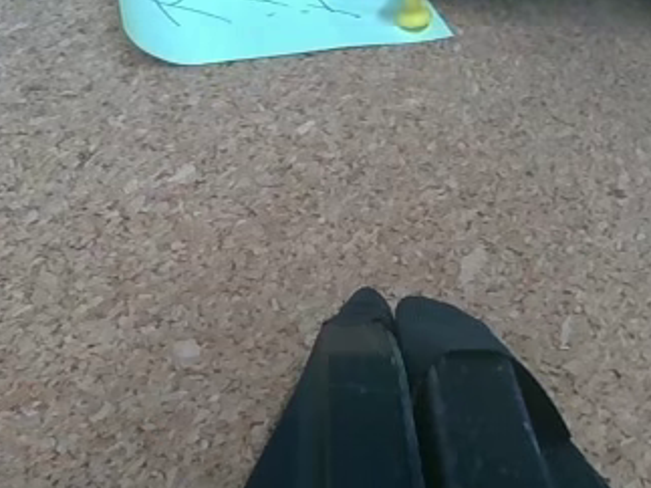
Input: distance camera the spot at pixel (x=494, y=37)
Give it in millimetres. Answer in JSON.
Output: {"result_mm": 170}
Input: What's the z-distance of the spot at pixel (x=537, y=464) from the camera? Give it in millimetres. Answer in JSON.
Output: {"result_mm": 68}
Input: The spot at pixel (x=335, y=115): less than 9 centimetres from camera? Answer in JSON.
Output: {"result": false}
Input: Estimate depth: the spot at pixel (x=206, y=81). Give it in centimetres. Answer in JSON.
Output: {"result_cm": 14.8}
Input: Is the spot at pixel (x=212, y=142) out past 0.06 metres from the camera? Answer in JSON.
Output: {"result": true}
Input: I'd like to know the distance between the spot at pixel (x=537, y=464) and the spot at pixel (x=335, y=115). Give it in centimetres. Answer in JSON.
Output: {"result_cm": 8.9}
